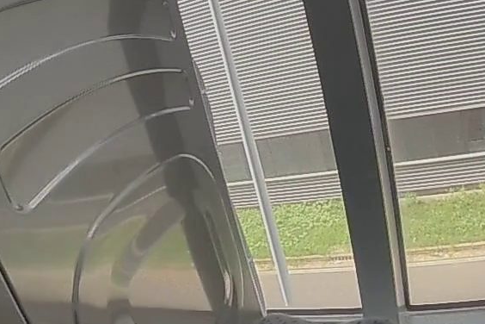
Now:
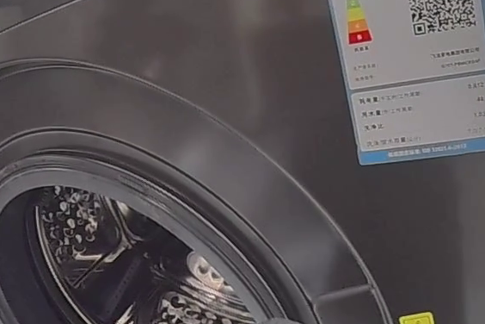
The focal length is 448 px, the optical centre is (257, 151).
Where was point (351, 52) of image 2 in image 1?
out of view
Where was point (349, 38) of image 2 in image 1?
out of view
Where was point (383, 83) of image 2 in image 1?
out of view
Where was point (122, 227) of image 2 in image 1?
out of view
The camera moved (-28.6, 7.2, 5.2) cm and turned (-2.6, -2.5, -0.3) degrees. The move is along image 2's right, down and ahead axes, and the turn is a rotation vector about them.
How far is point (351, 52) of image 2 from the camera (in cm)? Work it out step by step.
In image 1: out of view, so can't triangulate
Depth by eye: about 19.7 cm
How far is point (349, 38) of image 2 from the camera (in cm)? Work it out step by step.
In image 1: out of view, so can't triangulate
Depth by eye: about 19.5 cm
